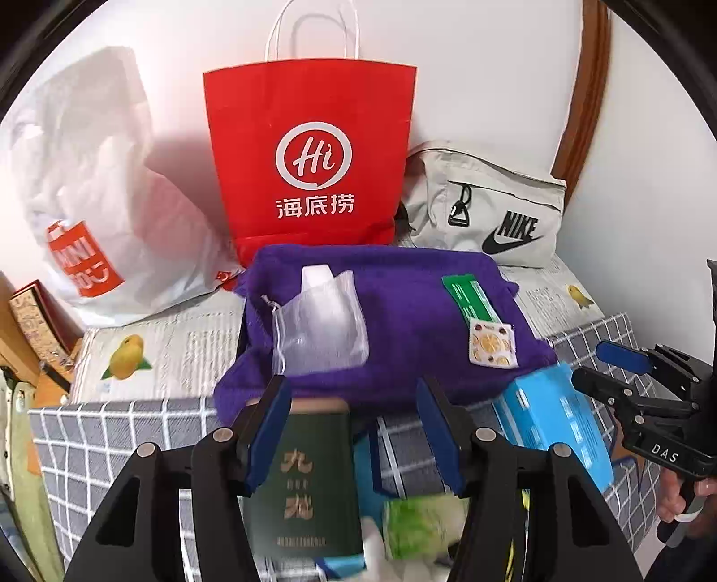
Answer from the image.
Input: Could you estimate how much farther the spot at 475,112 is from the camera than the spot at 265,145? Reply in plain English.
Output: Estimated 0.124 m.
Input: From the camera's point of view, which is nearer: the spot at 409,498 or the spot at 334,205? Reply in plain English.
Output: I'd say the spot at 409,498.
Input: I'm wondering how far the spot at 409,498 is from the spot at 526,460. Reply in plain English.
Output: I'd say 0.160 m.
Input: What is the true 3D distance from the spot at 147,246 to the spot at 334,205? Reply in plain English.
Output: That's roughly 0.226 m.
Input: Report the point-to-point distance between the spot at 475,112 and the spot at 558,387. Reply in plain English.
Output: 0.471 m or so.
